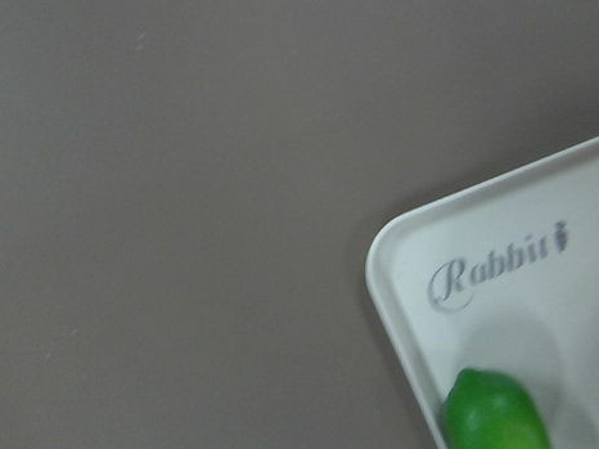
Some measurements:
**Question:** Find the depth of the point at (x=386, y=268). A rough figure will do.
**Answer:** The point at (x=386, y=268) sits about 0.34 m away.

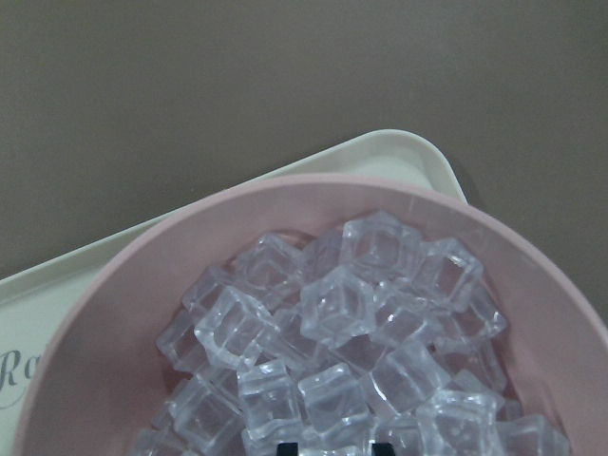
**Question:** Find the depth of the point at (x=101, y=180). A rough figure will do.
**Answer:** The point at (x=101, y=180) sits about 0.25 m away.

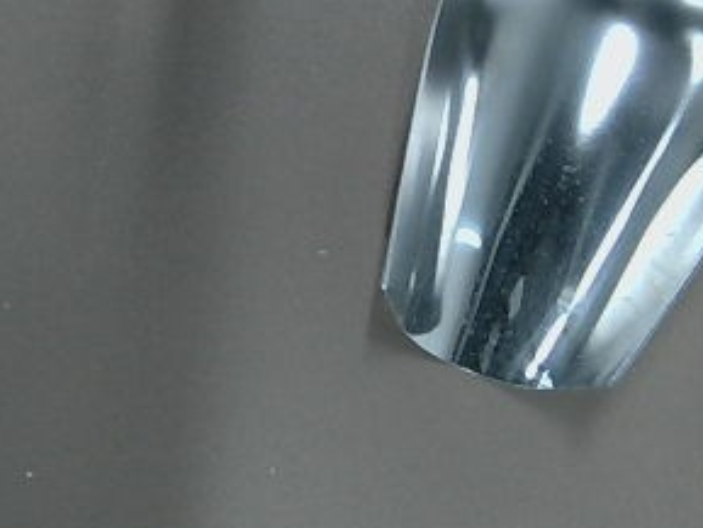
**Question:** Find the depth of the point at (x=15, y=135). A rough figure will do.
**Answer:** The point at (x=15, y=135) sits about 0.32 m away.

